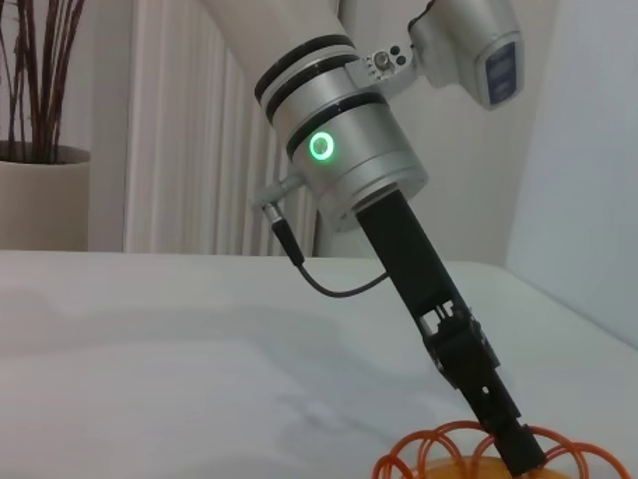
Q1. Depth of the spot at (88,357) from the viewer?
A1. 21 in.

Q2. What's the camera depth reading for the potted plant near (28,193)?
A2. 81 in.

Q3. camera to the spot at (157,359) distance pls
A3. 21 in.

Q4. Now find how far the spot at (600,370) is from the potted plant near (28,193).
A4. 68 in.

Q5. Which is nearer to us in this shot, the spot at (118,38) or the spot at (93,455)?
A5. The spot at (93,455).

Q6. Can you tell how far the spot at (151,135) is from the camera?
A6. 71 in.

Q7. How far away does the spot at (207,90) sit from the point where this was shot?
A7. 71 in.

